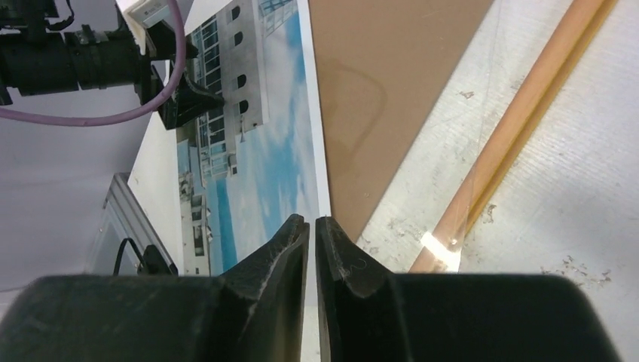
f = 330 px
Q: Out of point column 458, row 182 and point column 348, row 44, which is closer in?
A: Point column 458, row 182
Q: please estimate depth for point column 392, row 66
A: About 30.4 centimeters
Q: For point column 54, row 198 and point column 291, row 301, whose distance to the camera is larger?
A: Point column 54, row 198
